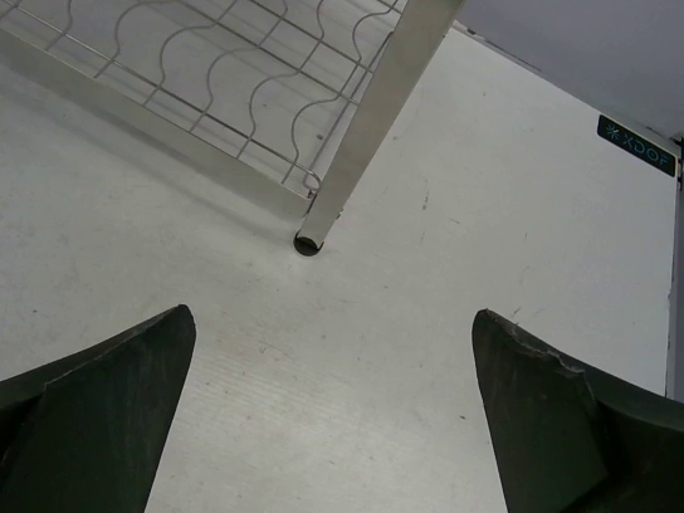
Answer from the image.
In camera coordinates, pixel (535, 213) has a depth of 0.484 m.
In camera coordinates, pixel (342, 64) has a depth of 0.483 m.
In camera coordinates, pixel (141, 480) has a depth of 0.114 m.
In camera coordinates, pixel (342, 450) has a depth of 0.351 m.
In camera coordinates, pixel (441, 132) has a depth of 0.490 m.
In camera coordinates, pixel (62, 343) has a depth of 0.328 m.
